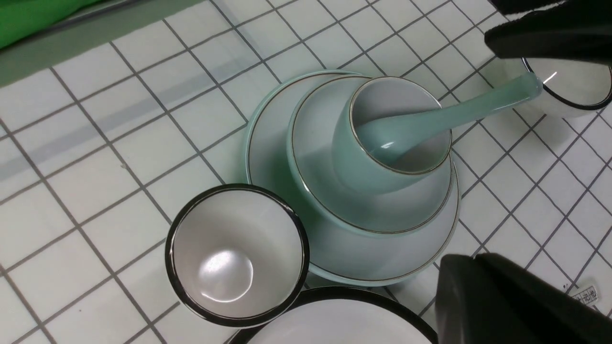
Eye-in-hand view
### Let's figure out how wide the bowl at column 236, row 242 is.
7.5 cm

### How far is the bowl at column 236, row 242 from the plate at column 338, row 314?
8.5 cm

